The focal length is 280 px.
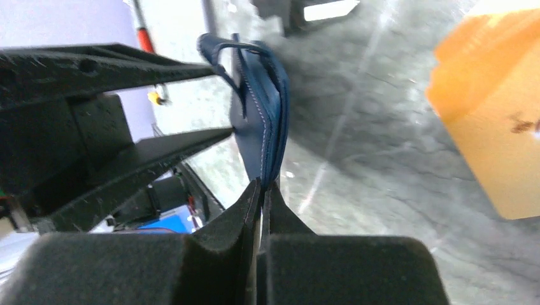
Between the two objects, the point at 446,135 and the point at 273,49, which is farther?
the point at 273,49

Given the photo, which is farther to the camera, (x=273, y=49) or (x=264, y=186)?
(x=273, y=49)

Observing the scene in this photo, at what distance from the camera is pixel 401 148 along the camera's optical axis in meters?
0.13

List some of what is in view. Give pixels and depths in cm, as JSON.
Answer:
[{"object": "blurred orange-gold card", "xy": [490, 108], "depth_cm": 9.0}]

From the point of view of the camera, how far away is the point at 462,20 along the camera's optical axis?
9.4 centimetres

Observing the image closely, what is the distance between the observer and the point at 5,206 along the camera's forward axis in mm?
124

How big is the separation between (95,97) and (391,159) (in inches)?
7.21

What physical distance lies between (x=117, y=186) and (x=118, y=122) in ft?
0.21

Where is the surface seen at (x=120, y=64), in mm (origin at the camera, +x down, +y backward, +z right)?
(-47, -147, -83)

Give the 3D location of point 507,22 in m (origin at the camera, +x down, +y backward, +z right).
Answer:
(-0.039, -0.082, 0.070)

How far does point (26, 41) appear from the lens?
0.55 meters

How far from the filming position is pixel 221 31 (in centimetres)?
25.1

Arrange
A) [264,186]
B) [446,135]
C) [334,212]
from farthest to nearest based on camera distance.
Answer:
1. [334,212]
2. [264,186]
3. [446,135]

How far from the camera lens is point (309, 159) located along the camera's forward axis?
19.2 cm

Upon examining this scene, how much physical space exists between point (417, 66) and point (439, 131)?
2.8cm

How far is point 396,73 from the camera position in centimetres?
12.0

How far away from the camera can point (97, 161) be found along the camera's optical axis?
173 millimetres

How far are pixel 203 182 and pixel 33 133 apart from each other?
35.5 centimetres
